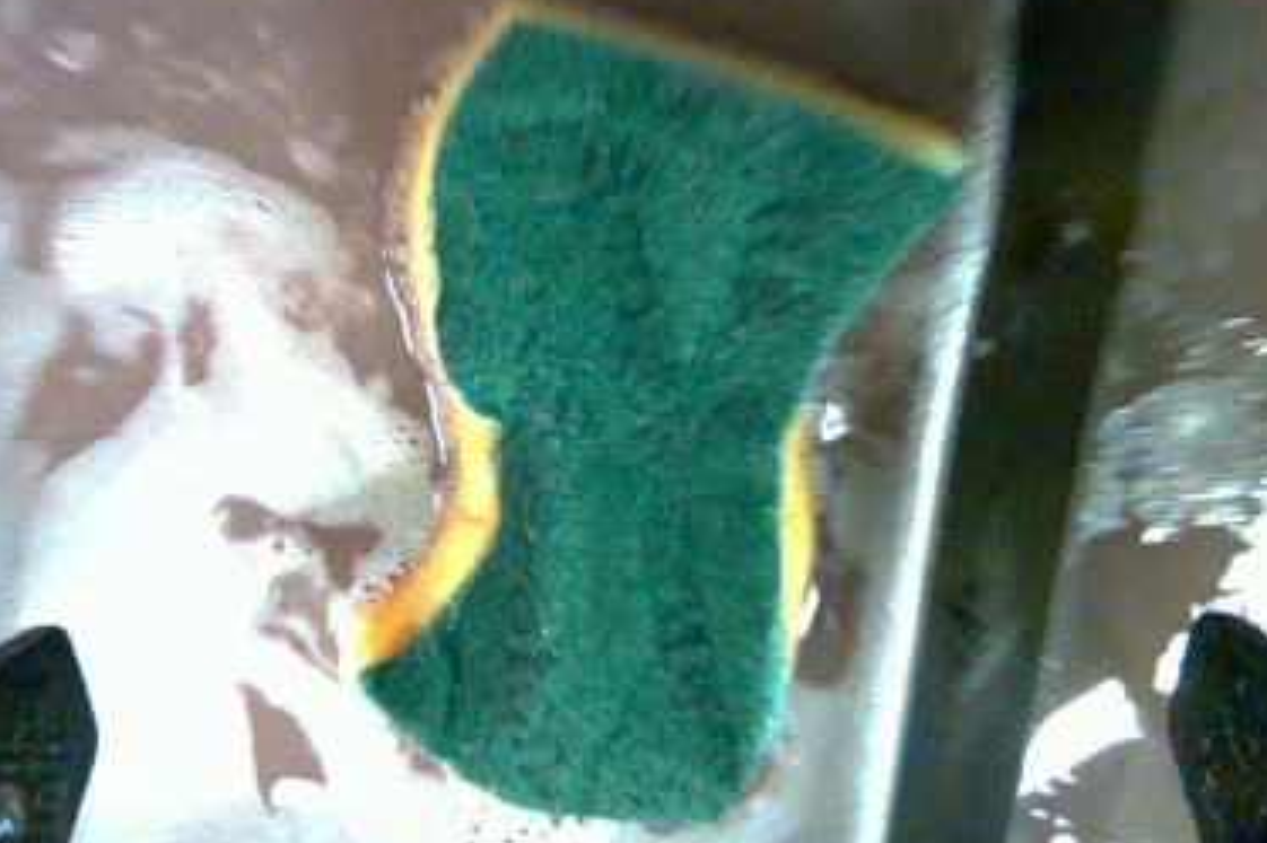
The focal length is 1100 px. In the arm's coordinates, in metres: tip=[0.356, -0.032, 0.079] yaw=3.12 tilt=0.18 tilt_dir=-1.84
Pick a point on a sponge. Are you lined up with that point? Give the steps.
Sponge: at (638, 462)
Spot straight below the gripper: (616, 420)
Offset right in the picture ≈ 0.003 m
Offset up in the picture ≈ -0.007 m
Picture right, in the arm's axes = (cos(yaw), sin(yaw)) = (cos(3.12), sin(3.12)) = (-1.000, 0.022)
Picture up, in the arm's axes = (-sin(yaw), cos(yaw)) = (-0.022, -1.000)
Move = offset right · picture right + offset up · picture up = 0.003 · (-1.000, 0.022) + (-0.007) · (-0.022, -1.000) = (-0.003, 0.007) m
New position = tip + move = (0.356, -0.032) + (-0.003, 0.007) = (0.353, -0.025) m
Length of the move = √((-0.003)² + 0.007²) = 0.008 m
Lined up (within 0.02 m)? 0.008 < 0.02, so yes
